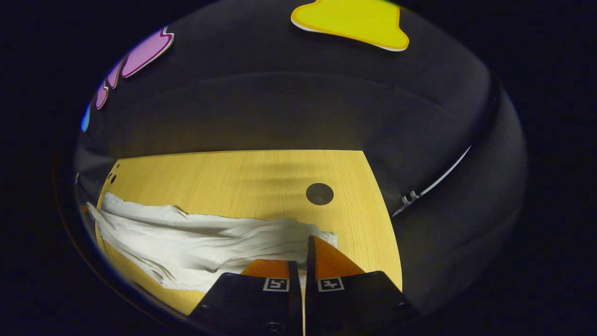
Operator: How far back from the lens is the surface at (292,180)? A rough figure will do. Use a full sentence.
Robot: The surface at (292,180) is at a depth of 10 inches.
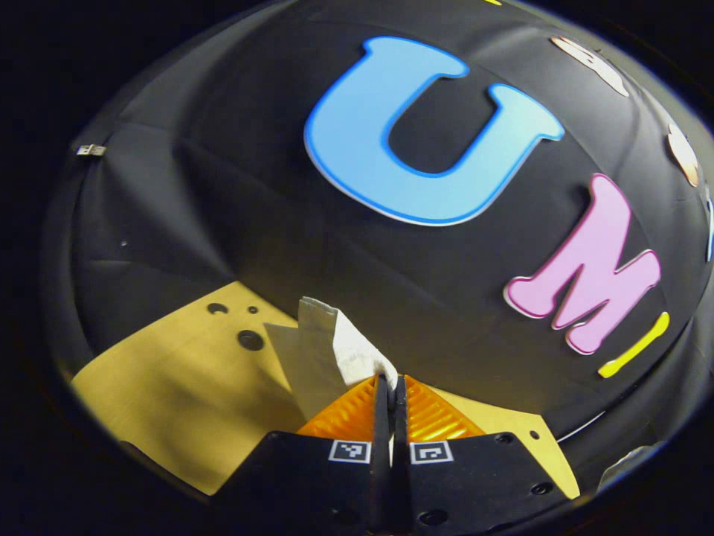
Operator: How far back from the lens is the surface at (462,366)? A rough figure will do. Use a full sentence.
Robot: The surface at (462,366) is at a depth of 17 inches.
